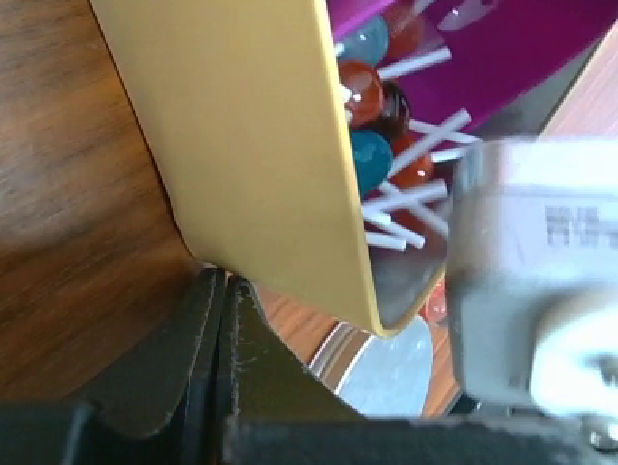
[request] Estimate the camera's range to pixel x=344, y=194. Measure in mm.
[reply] 96 mm
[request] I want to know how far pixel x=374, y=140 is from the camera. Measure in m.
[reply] 0.14 m
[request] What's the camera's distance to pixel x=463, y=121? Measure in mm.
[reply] 169 mm
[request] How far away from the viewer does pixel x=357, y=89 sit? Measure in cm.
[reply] 13 cm
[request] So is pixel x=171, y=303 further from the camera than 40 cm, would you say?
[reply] no
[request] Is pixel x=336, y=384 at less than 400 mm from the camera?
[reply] yes
